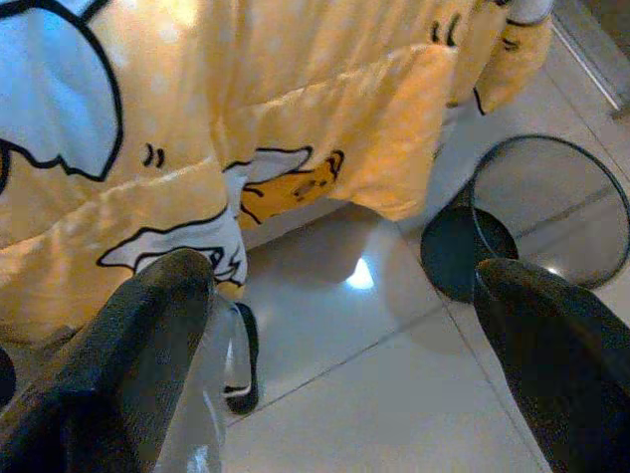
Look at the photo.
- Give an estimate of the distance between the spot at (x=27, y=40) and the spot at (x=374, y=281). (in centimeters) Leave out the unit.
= 66.9
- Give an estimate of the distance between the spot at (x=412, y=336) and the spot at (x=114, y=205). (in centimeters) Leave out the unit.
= 61.5
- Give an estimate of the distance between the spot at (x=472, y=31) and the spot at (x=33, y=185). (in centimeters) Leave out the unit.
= 38.4
